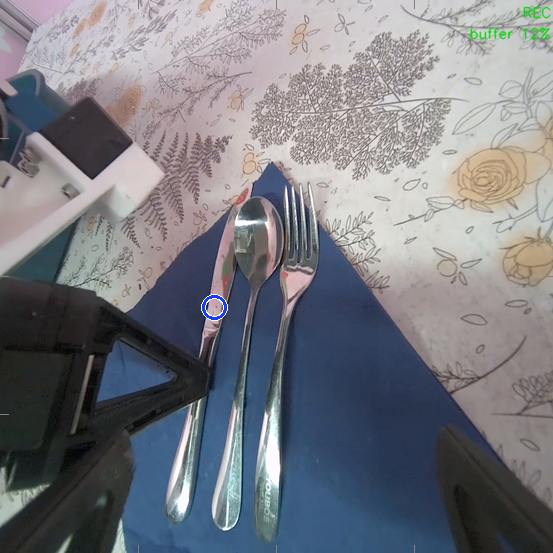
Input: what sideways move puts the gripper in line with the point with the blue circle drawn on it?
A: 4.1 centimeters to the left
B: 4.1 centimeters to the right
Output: A: 4.1 centimeters to the left
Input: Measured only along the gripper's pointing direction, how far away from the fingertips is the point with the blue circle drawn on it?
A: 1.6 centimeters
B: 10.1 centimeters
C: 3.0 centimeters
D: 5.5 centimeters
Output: B: 10.1 centimeters
